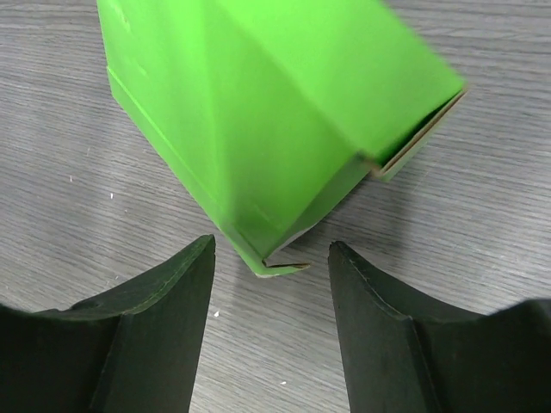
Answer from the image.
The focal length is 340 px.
Of the two, point (157, 64) and point (19, 199), which one is farther back?
That's point (19, 199).

Depth to point (153, 123), please.
Close to 151mm.

What's the distance from my viewpoint to point (318, 365)?
That's 164mm.

From where this photo was taken, how far away is point (474, 247)?
I'd estimate 138mm.

Based on this photo, what's the distance between point (19, 199) and point (474, 247)?
I'd say 275mm.

